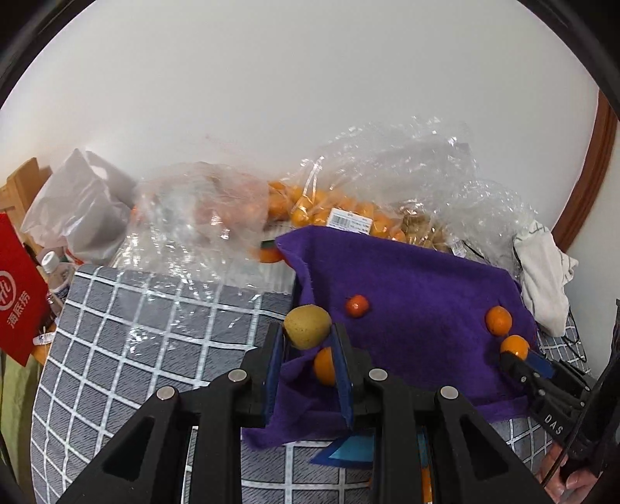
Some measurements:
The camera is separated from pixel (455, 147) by 30.5 cm.
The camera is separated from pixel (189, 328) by 20.3 cm.
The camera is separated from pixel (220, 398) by 6.4 cm.
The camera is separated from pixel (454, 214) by 32.4 cm.
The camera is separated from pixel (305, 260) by 24.0 cm.
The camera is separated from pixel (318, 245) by 26.9 cm.
